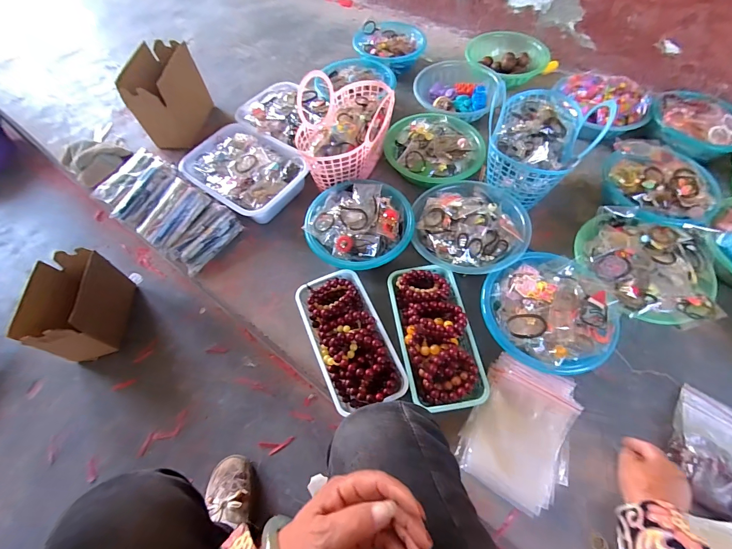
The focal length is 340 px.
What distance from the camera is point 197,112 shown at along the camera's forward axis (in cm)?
92.7

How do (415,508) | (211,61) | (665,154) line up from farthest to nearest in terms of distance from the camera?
1. (211,61)
2. (665,154)
3. (415,508)

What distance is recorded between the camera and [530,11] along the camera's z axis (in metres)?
1.033

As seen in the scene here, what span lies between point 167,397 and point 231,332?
200 mm

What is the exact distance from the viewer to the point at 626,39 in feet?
3.103

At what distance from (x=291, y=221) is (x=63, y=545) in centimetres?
64.7

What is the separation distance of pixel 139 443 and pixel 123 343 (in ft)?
0.838

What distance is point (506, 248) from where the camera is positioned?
677mm

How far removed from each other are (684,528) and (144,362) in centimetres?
99.7

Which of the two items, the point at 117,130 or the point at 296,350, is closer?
the point at 296,350

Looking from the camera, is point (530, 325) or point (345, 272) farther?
point (345, 272)

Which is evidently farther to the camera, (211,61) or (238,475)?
(211,61)

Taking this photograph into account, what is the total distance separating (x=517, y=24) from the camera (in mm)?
1084

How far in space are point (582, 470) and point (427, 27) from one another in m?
1.409

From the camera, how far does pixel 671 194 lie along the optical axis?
69.4 cm

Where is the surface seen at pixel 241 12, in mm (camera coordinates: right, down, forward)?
(-497, -1041, 1351)

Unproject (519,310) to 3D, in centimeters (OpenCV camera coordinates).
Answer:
(27.7, 6.6, 61.4)

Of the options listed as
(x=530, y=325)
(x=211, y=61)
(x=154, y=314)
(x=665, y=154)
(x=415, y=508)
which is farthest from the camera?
(x=211, y=61)

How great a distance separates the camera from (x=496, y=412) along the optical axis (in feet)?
1.877

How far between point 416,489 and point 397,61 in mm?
1127

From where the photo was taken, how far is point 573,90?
88.8 cm

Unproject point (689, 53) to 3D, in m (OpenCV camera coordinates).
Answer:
(0.855, -0.583, 0.896)

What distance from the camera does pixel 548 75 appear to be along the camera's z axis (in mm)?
1063
